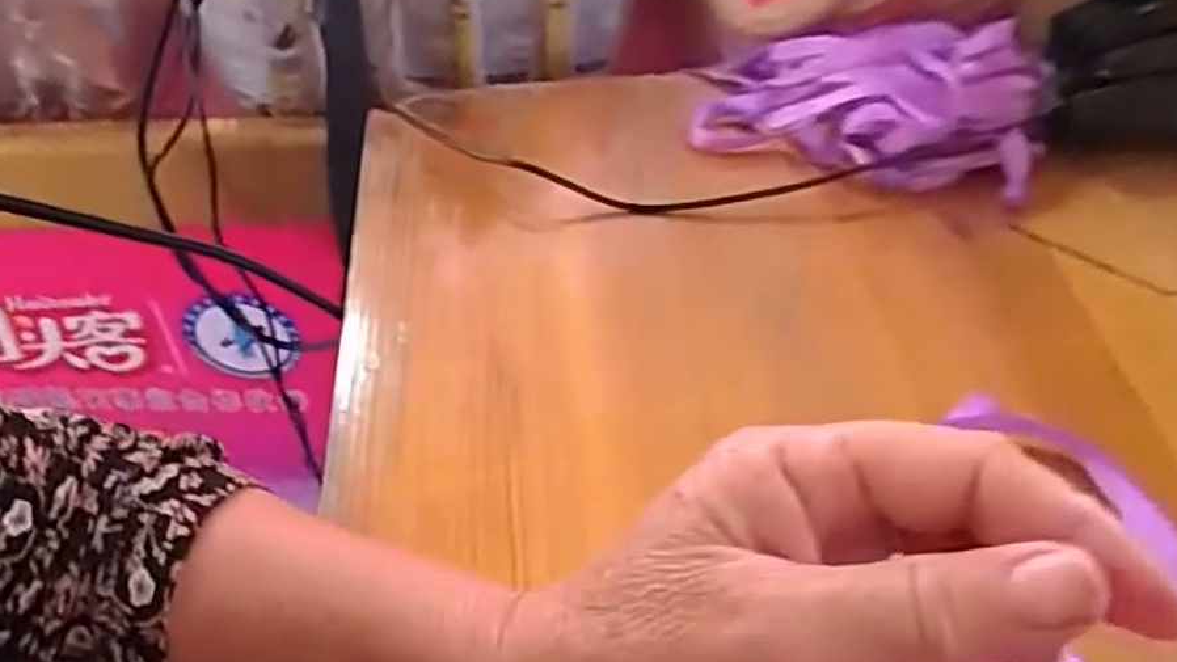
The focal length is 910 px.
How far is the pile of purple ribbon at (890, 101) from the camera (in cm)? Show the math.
Endpoints: (708, 75), (1040, 112)
Physical span ≈ 16.2 cm
Span in the image = √((1040 − 708)² + (112 − 75)²) = 334 px
Depth = focal length × physical span / span in the image = 910 × 16.2 / 334 = 44.1 cm
